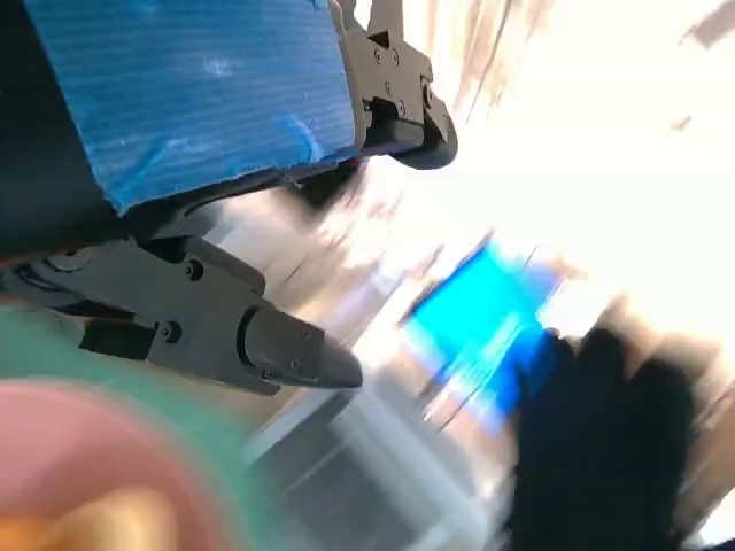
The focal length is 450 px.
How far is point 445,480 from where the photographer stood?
1.077 meters

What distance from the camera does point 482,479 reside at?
106.6 cm

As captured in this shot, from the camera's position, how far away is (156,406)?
0.436m

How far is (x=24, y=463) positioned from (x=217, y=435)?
0.798 feet

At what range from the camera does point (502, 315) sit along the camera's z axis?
118.8 centimetres

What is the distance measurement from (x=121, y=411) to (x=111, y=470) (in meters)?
0.036

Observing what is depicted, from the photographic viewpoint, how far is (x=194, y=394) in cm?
49.7

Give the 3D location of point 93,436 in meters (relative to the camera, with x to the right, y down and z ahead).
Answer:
(-0.163, 0.095, 0.268)

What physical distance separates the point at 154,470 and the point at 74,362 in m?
0.172

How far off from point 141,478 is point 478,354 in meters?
1.023

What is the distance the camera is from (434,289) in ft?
3.783

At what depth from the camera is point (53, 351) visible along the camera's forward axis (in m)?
0.380

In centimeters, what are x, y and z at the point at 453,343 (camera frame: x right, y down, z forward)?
(22.9, 17.2, 118.7)

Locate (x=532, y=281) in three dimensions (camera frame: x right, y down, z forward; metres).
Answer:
(0.438, 0.009, 1.185)

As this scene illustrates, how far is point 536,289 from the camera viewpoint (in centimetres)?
118.9

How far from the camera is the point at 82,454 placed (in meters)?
0.267
